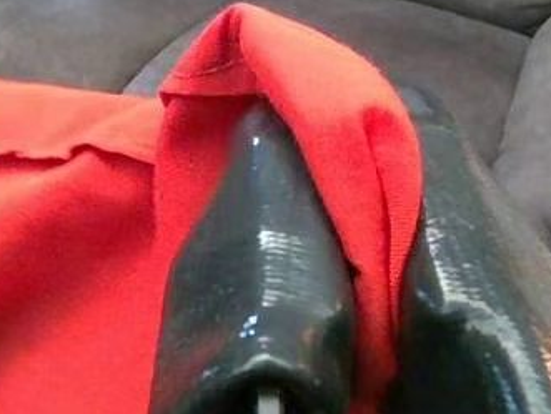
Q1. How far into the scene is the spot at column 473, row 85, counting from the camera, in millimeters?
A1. Around 856 mm.

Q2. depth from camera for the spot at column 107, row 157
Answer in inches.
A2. Estimated at 4.4 in.

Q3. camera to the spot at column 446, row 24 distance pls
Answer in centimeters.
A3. Close to 98.9 cm.

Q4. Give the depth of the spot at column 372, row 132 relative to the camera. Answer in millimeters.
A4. Roughly 64 mm from the viewpoint.

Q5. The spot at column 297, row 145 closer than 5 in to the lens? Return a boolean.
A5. true

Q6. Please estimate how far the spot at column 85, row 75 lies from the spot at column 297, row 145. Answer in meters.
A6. Estimated: 0.882 m.

